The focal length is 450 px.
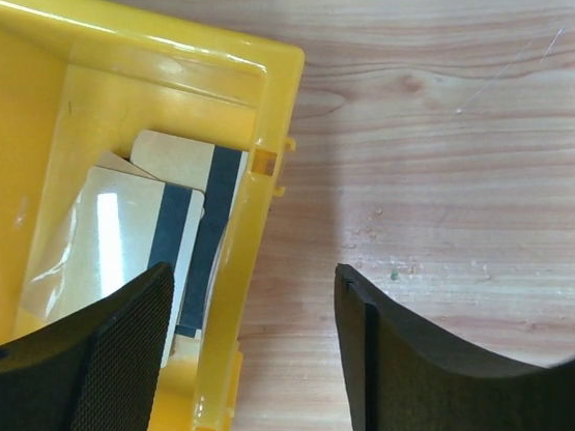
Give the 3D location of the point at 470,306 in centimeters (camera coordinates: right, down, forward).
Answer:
(8.6, 4.3, 21.1)

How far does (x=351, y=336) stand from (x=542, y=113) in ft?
0.505

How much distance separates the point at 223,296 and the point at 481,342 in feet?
0.453

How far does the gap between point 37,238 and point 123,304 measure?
135mm

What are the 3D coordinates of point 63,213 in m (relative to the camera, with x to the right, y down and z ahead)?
(-0.107, -0.001, 0.208)

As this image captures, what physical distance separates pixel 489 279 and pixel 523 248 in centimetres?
2.1

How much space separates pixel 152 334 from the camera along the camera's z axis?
0.119 m

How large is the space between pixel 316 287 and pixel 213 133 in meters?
0.087

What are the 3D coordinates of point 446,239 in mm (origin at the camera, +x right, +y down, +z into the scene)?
(73, 11, 209)

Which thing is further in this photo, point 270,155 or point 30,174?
point 30,174

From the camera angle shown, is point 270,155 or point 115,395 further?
point 270,155

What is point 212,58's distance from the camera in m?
0.133

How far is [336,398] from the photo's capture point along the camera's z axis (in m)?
0.216

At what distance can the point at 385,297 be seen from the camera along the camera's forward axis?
0.366 ft

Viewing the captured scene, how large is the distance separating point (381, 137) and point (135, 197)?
0.116 m

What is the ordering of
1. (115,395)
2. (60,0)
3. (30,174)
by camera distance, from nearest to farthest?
(115,395), (60,0), (30,174)

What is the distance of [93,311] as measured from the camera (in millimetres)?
99

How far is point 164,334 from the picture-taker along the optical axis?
13.1 centimetres

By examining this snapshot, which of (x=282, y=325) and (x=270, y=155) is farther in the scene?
(x=282, y=325)

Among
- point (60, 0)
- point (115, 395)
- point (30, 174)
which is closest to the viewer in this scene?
point (115, 395)

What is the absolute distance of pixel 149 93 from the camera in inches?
8.00

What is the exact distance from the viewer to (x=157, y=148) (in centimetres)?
20.3

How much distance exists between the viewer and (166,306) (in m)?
0.135
